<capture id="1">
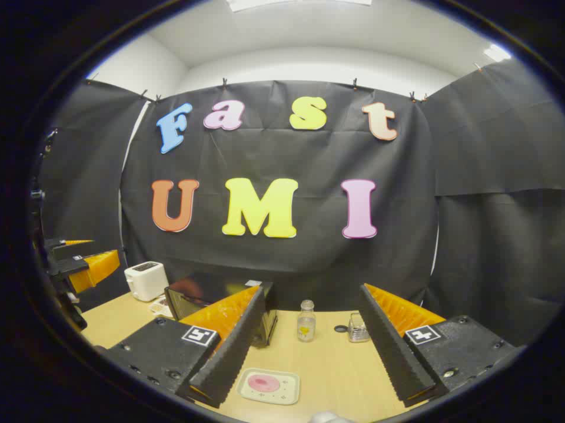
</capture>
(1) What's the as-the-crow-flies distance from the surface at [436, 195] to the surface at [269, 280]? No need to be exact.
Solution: 0.94 meters
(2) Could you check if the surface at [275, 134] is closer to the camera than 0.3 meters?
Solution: no
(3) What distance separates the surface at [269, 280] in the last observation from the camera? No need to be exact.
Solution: 0.82 meters
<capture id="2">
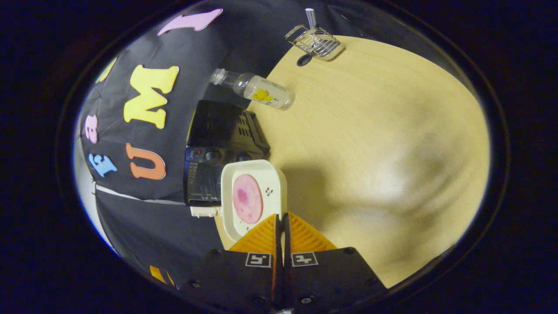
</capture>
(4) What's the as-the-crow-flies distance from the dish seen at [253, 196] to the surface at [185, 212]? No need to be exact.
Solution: 0.80 meters
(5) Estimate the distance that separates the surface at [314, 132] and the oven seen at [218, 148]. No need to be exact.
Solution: 0.19 meters
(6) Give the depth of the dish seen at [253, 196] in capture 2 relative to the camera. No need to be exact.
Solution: 0.19 meters
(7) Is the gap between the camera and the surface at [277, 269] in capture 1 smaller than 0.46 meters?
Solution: no
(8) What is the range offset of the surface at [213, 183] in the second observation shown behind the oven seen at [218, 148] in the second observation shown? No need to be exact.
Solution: 0.24 meters
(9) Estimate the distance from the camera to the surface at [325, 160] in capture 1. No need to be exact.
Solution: 0.81 meters
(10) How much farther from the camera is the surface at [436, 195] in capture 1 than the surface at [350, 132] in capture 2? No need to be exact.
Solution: 0.50 meters
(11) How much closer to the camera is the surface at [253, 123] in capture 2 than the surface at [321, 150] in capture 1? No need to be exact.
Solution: 0.42 meters
